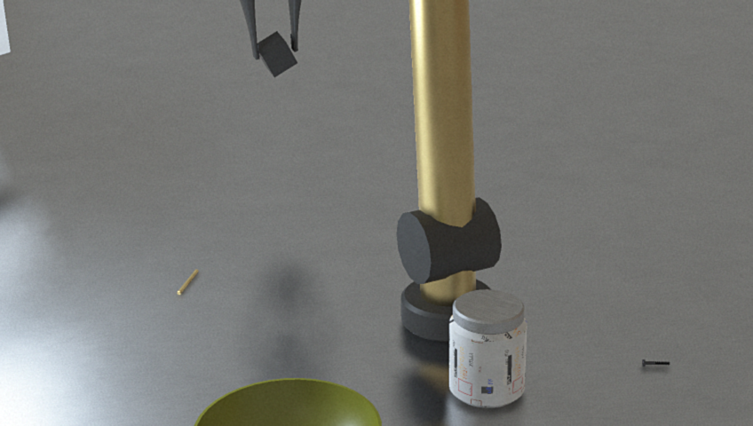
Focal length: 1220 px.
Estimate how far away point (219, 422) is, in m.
1.169
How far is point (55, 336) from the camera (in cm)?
138.9
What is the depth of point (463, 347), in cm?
121.6
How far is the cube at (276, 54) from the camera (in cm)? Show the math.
Actual span ~ 5.2 cm
Edge pixels: (266, 38), (285, 69)
Apparent span = sqrt((285 - 266)**2 + (69 - 38)**2) = 36 px
Distance from the camera = focal length * actual span / apparent span = 1220 * 5.2 / 36 = 176.2 cm
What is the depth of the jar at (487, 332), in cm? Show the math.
Actual span ~ 12.0 cm
Edge pixels: (487, 289), (487, 407)
Apparent span = 407 - 289 = 118 px
Distance from the camera = focal length * actual span / apparent span = 1220 * 12.0 / 118 = 124.1 cm
